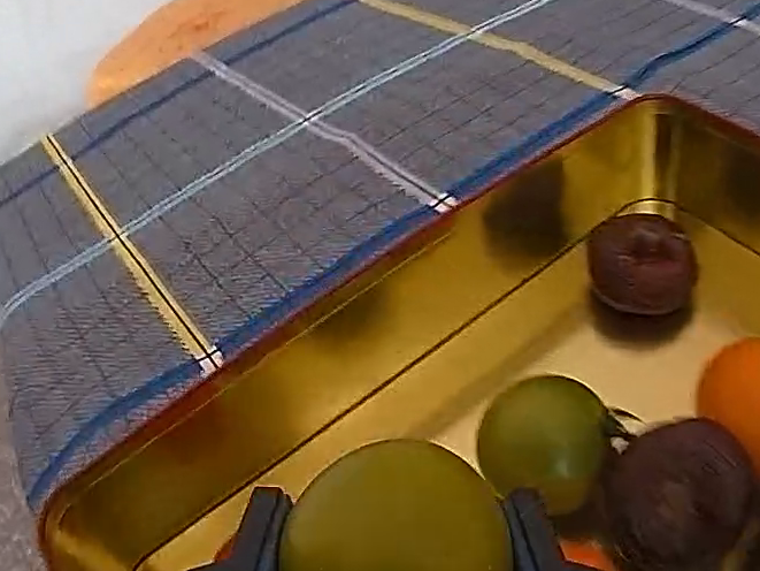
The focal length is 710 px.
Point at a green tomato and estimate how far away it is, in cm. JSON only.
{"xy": [393, 540], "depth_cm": 9.7}
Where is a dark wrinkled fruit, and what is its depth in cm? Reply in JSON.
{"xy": [681, 488], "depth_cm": 14.9}
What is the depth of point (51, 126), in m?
1.43
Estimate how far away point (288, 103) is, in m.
0.36
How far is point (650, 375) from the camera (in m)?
0.21
